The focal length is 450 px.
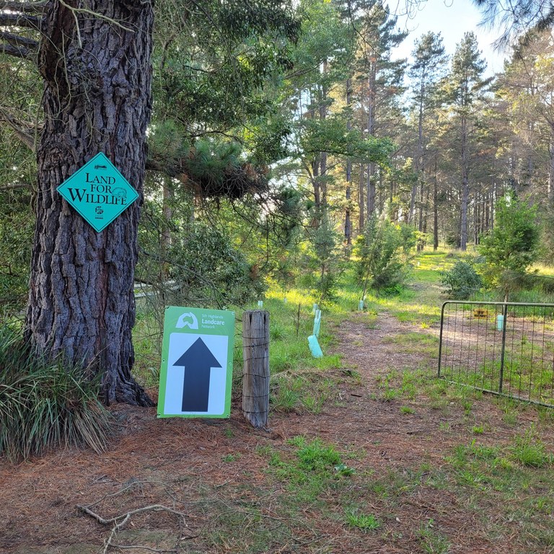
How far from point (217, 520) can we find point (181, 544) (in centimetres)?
26

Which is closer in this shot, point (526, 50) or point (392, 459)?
point (392, 459)

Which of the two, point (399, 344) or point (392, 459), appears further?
point (399, 344)

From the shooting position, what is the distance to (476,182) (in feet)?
132

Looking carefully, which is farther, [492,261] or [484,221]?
[484,221]

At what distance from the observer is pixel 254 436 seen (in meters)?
3.70

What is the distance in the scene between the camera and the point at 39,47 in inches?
135

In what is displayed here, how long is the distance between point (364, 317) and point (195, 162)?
802 centimetres

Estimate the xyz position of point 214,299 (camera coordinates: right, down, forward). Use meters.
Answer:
(-0.73, 0.26, 5.29)

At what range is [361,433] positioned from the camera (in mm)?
4059

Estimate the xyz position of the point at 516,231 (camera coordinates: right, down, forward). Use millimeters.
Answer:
(7036, -1348, 13383)

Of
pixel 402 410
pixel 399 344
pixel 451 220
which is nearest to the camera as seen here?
pixel 402 410

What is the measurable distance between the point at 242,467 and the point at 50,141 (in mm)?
2869

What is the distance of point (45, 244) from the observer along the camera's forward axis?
350cm

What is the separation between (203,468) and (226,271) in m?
3.07

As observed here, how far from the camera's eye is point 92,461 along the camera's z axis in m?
2.99

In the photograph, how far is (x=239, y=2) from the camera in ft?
16.8

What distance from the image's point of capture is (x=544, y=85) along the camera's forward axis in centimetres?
1805

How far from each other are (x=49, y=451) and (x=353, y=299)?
499 inches

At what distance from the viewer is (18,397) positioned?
120 inches

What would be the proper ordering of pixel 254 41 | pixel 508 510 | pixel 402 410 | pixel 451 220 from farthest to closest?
1. pixel 451 220
2. pixel 254 41
3. pixel 402 410
4. pixel 508 510

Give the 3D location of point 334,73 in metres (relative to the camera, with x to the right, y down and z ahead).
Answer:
(1.80, -6.38, 14.29)

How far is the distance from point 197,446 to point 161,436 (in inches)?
11.0
